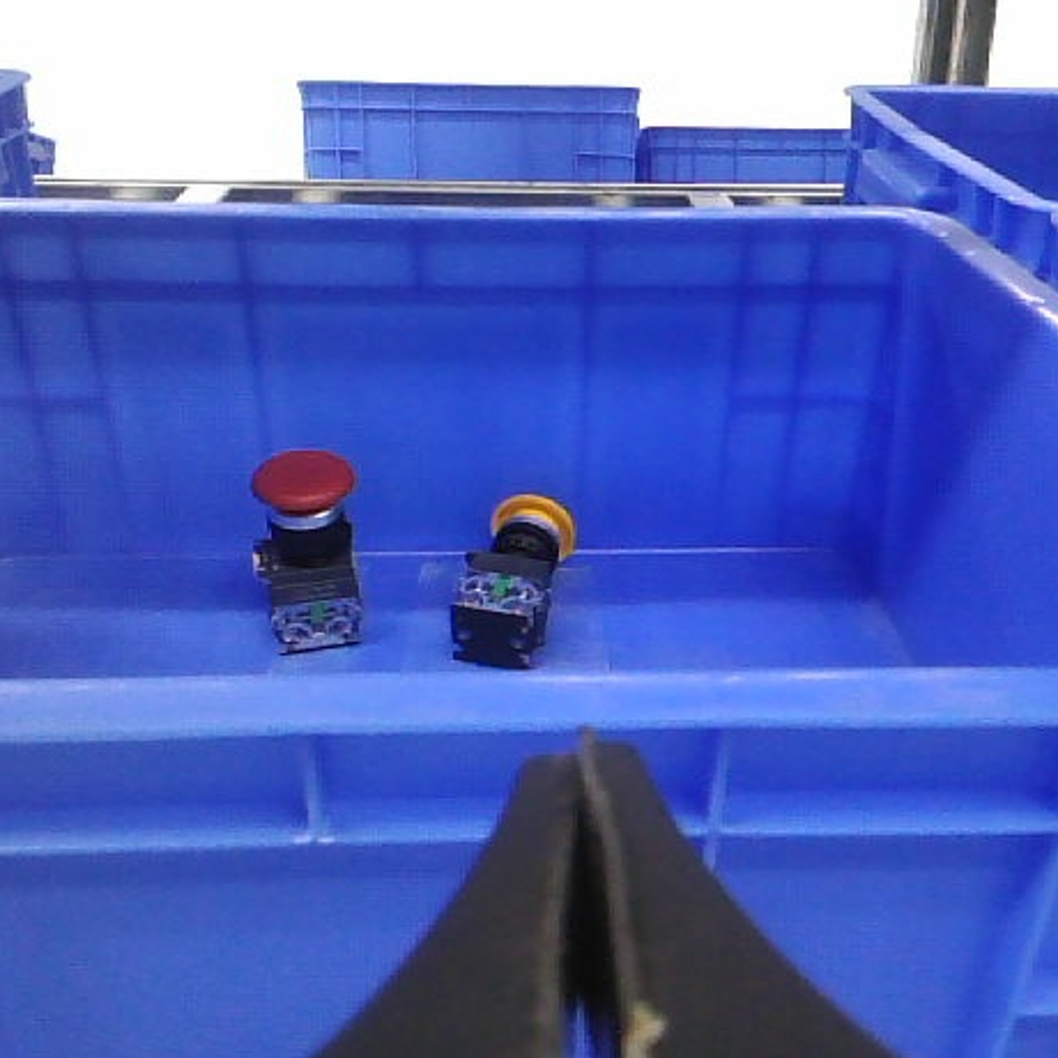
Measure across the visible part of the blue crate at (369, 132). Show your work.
Real span ≈ 30.8 cm
Edges: (304, 129), (635, 133)
Span in pixels = √((635 - 304)² + (133 - 129)²) = 331 px
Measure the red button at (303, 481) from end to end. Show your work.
Real span ≈ 3.7 cm
Edges: (251, 481), (355, 481)
Span in pixels = 355 - 251 = 104 px
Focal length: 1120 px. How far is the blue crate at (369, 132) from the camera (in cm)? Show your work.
Distance from the camera = focal length × real span / span in pixels = 1120 × 30.8 / 331 = 104.2 cm
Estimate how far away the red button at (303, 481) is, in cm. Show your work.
Distance from the camera = focal length × real span / span in pixels = 1120 × 3.7 / 104 = 39.8 cm
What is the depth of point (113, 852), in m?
0.186
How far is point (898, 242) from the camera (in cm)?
43.8
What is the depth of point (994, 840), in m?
0.195
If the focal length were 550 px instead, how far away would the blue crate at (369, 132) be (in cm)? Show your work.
Distance from the camera = focal length × real span / span in pixels = 550 × 30.8 / 331 = 51.2 cm
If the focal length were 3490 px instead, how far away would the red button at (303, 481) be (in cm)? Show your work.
Distance from the camera = focal length × real span / span in pixels = 3490 × 3.7 / 104 = 124.2 cm
